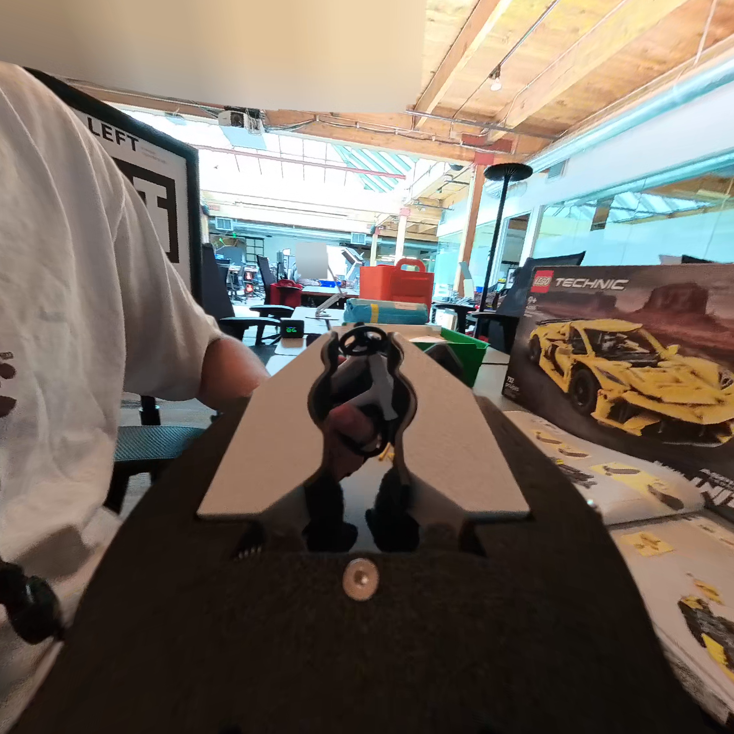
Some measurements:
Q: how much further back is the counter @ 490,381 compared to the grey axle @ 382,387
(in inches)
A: My estimate is 22.6 inches.
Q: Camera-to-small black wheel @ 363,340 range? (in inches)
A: About 5.6 inches from the camera.
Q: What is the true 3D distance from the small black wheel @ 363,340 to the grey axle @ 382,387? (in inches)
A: Close to 1.6 inches.
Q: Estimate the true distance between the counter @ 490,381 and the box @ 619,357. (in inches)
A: approx 12.8 inches
